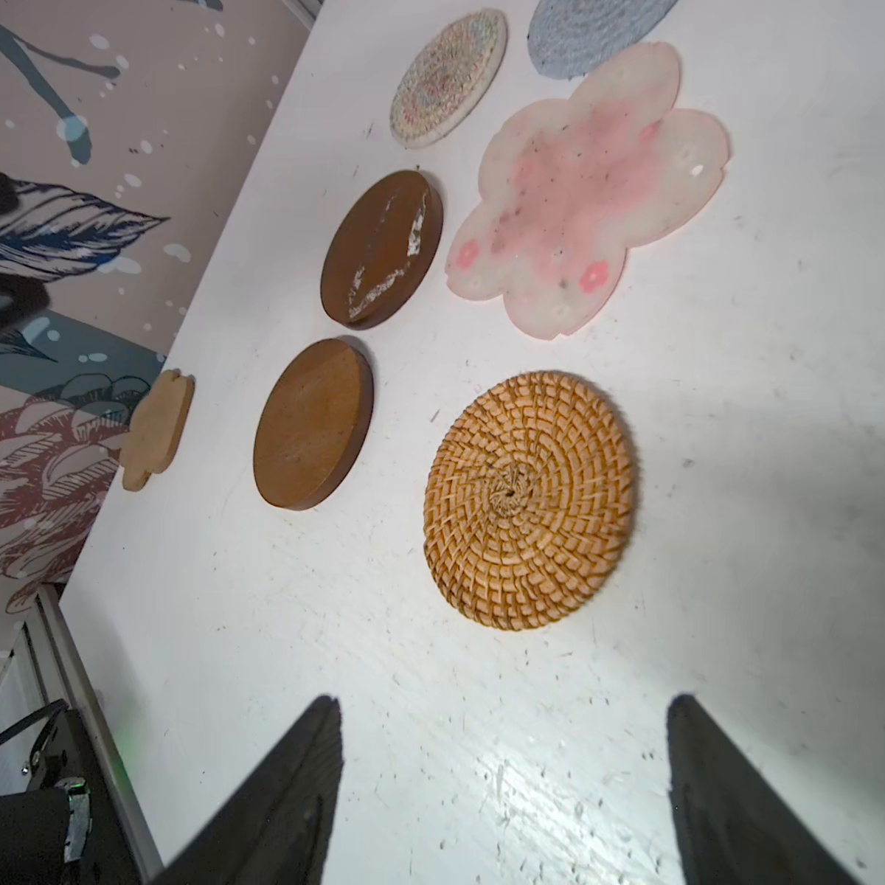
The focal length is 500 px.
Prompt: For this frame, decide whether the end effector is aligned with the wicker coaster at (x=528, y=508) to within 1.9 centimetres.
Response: No.

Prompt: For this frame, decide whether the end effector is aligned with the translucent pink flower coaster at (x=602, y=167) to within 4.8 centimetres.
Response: No.

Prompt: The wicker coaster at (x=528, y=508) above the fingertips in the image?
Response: Yes.

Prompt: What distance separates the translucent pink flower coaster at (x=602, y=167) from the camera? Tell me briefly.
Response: Roughly 25.0 centimetres.

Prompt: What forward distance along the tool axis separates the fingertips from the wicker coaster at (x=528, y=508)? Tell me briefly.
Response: That'd be 11.6 centimetres.

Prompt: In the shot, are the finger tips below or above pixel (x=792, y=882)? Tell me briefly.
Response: In the shot, the finger tips are above pixel (x=792, y=882).

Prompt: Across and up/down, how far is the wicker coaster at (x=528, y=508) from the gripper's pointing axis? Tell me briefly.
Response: You'd move 1.3 centimetres right and 3.5 centimetres down.

